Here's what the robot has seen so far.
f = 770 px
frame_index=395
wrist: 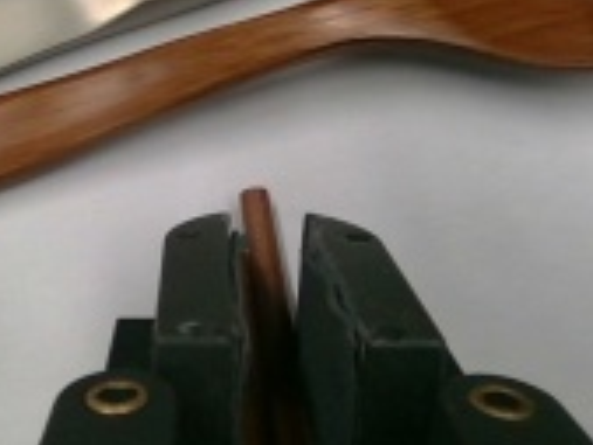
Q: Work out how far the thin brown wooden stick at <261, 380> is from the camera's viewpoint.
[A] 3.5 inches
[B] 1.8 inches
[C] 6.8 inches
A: A
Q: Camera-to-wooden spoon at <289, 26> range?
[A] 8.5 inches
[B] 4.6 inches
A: B
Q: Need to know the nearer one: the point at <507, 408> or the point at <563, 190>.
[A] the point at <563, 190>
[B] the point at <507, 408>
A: B
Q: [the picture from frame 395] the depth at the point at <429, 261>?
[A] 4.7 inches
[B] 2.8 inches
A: A
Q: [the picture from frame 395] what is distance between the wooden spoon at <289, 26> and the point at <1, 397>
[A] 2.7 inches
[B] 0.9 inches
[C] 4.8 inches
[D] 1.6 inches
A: A
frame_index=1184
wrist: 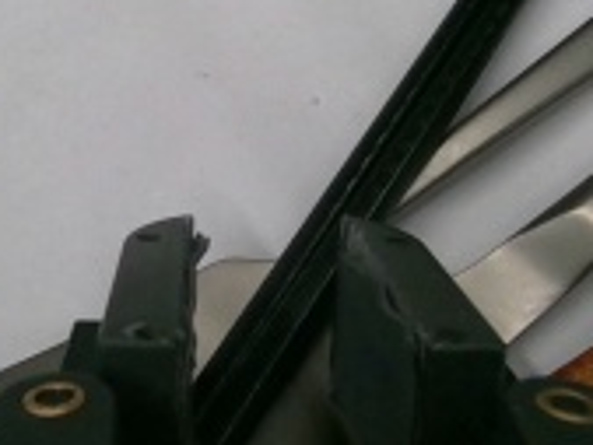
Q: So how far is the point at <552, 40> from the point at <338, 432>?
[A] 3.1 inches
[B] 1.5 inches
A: A
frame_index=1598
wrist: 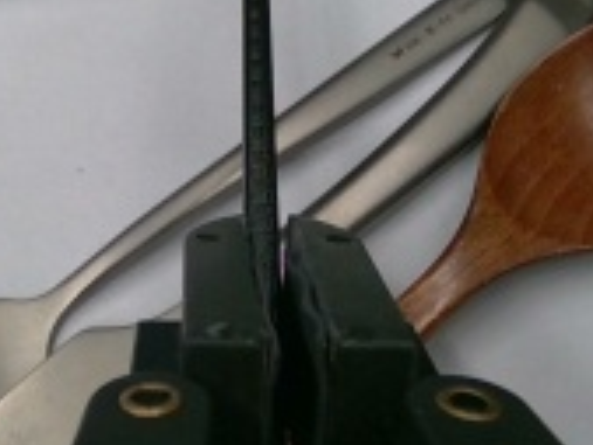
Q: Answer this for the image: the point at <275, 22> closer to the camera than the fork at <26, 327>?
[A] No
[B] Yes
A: A
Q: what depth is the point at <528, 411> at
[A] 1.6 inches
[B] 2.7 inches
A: B
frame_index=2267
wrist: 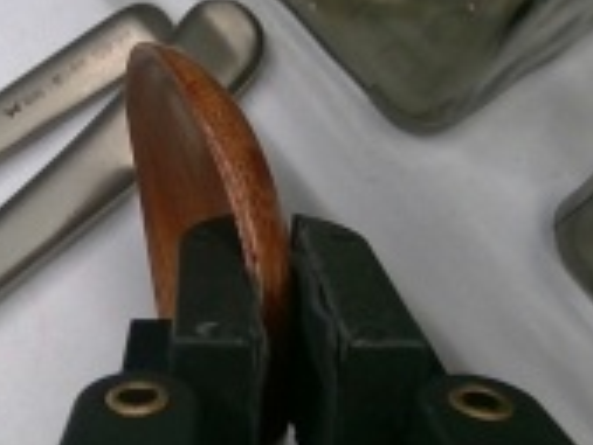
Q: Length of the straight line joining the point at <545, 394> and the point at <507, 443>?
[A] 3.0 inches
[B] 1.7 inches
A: A
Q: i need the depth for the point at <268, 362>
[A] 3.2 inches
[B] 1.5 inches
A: A
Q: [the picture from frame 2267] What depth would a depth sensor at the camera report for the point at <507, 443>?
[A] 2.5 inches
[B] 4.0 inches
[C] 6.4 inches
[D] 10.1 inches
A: A
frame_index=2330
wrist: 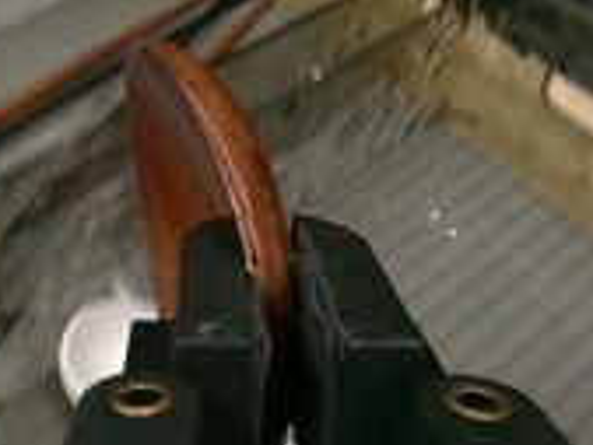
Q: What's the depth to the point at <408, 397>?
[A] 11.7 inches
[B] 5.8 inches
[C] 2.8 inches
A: C
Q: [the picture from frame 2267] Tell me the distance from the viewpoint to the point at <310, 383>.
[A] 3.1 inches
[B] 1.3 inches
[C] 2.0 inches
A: A
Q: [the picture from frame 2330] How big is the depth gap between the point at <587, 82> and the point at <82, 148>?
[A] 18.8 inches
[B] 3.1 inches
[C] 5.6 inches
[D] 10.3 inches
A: B
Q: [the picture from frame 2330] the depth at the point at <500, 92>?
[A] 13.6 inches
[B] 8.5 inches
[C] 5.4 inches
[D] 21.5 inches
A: A
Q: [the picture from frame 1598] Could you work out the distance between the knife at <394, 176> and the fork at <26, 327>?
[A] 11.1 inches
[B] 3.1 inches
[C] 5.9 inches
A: B
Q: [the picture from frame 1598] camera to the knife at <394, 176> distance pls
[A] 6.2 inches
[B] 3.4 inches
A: A
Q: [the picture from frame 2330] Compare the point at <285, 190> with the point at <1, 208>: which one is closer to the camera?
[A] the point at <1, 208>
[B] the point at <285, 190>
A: A
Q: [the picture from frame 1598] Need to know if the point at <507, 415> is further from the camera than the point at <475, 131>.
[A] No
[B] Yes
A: A
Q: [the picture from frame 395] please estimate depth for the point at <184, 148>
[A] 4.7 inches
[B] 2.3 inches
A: A
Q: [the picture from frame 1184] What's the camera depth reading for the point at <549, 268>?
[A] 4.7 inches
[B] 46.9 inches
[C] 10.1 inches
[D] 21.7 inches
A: A
